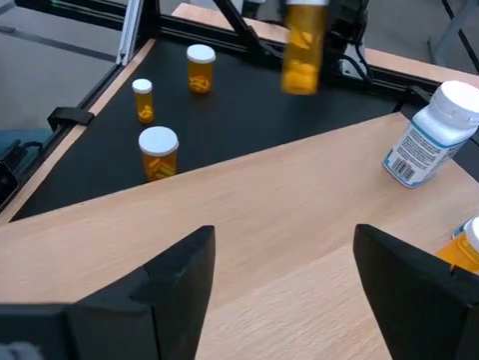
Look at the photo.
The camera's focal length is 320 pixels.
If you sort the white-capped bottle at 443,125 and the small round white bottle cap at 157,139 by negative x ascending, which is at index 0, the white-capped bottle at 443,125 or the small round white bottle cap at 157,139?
The white-capped bottle.
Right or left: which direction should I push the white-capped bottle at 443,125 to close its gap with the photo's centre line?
Left.
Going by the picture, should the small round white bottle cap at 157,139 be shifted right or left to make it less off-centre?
Right.
